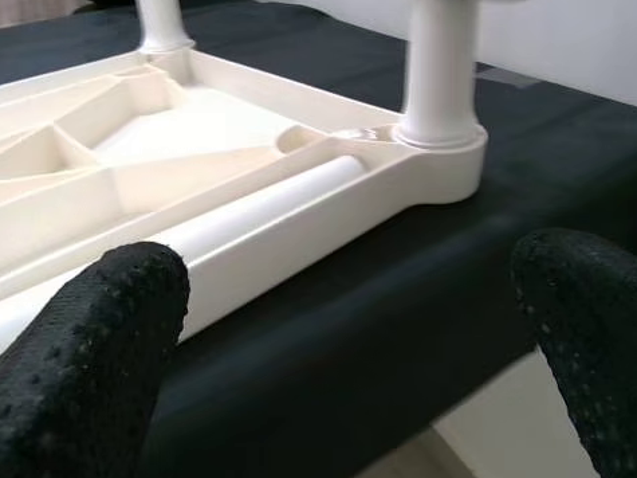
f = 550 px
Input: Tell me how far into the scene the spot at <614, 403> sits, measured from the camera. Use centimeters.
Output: 7.4 centimeters.
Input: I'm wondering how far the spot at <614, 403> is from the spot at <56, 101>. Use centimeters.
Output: 46.9 centimeters.
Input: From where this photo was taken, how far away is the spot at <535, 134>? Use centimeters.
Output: 39.0 centimeters.
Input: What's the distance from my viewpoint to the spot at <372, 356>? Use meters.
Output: 0.264 meters.
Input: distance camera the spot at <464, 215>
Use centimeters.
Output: 30.7 centimeters.
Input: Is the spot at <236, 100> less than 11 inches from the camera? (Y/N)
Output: N.
